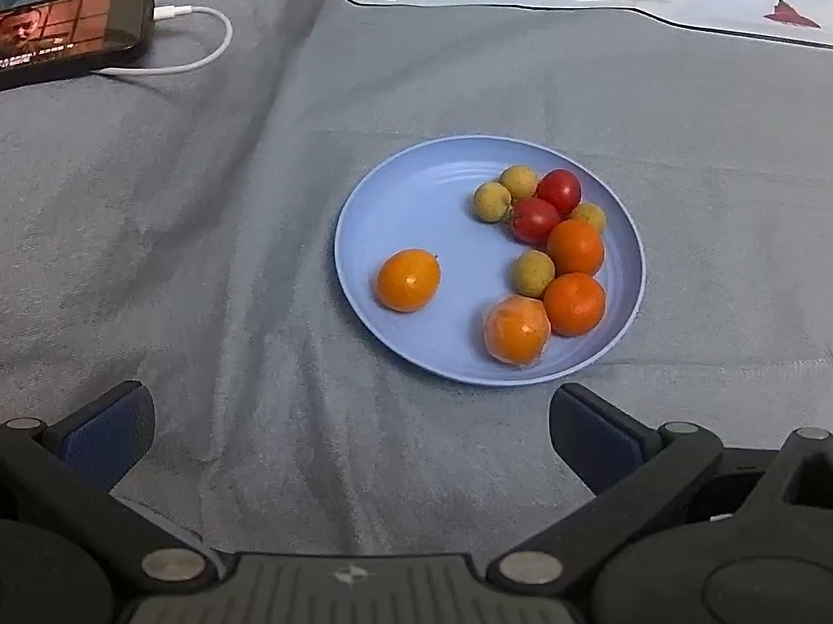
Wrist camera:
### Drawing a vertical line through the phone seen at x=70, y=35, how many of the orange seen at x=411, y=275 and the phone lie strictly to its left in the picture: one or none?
none

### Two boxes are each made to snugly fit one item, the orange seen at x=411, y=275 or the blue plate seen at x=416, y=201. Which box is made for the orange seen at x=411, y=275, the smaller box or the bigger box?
the smaller box

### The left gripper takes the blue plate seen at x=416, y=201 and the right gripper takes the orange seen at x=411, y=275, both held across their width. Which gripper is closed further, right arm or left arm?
right arm

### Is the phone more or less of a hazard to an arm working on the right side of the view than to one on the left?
less

